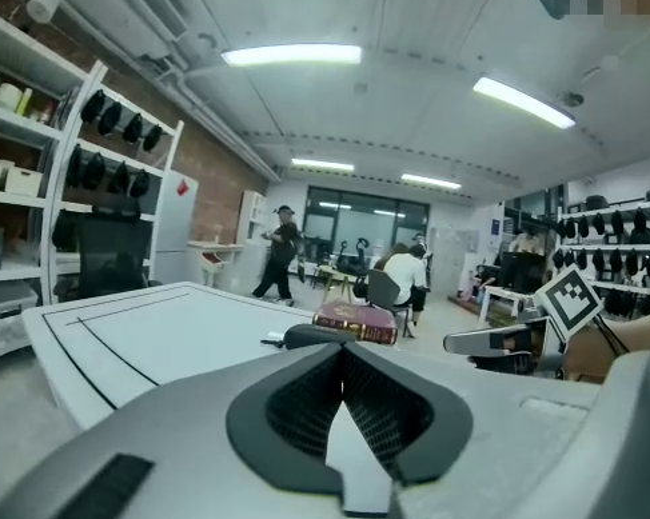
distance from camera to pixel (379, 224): 13.0 ft
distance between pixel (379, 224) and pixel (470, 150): 7.1 ft
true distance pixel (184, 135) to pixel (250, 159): 4.3 ft
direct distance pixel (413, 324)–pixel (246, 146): 11.9 ft
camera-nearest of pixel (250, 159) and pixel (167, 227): Pixel (167, 227)
